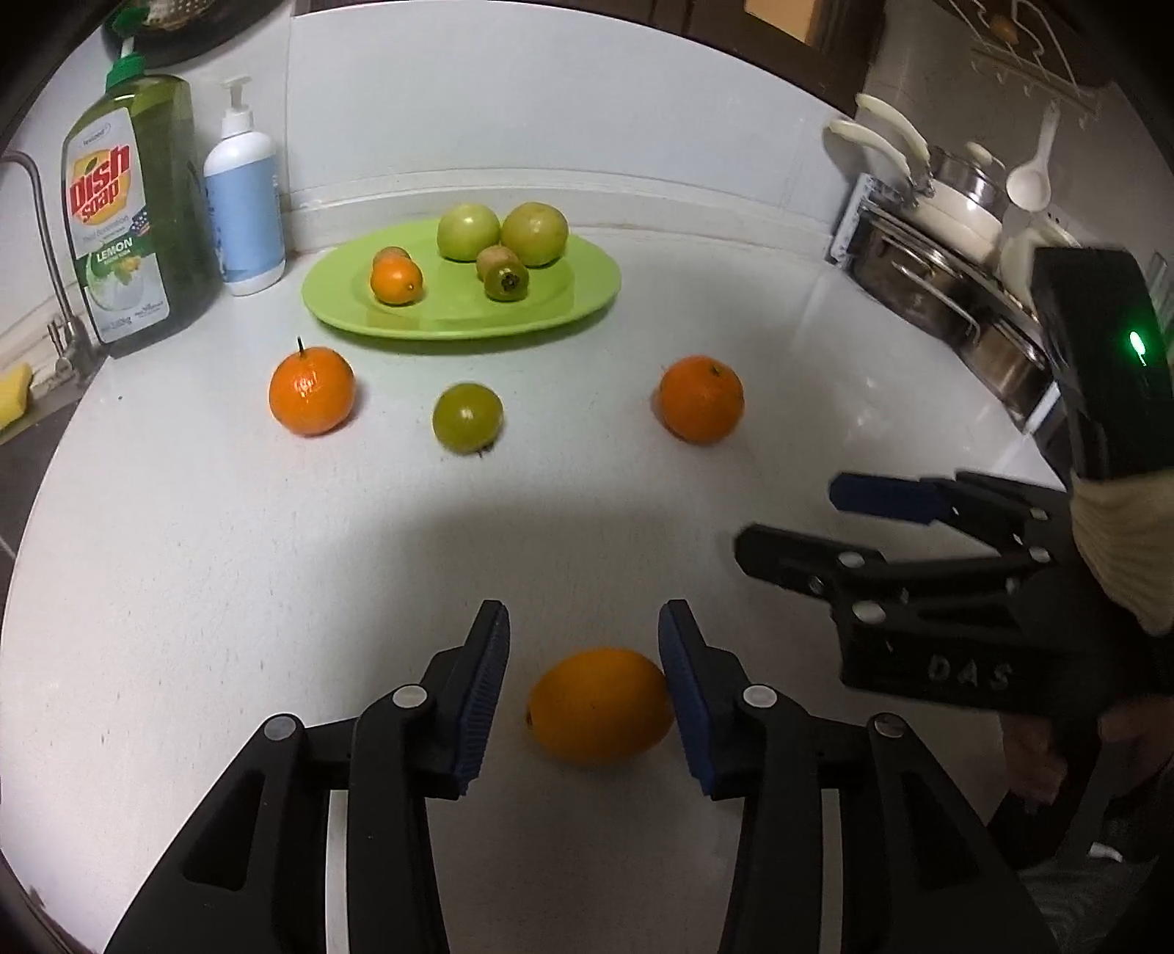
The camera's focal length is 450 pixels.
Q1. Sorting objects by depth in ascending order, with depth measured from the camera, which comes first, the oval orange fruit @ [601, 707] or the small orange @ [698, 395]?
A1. The oval orange fruit

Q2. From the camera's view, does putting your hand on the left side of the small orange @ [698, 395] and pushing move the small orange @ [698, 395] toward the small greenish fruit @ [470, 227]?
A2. No

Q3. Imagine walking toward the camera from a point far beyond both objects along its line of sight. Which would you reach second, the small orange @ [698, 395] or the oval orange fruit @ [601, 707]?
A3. The oval orange fruit

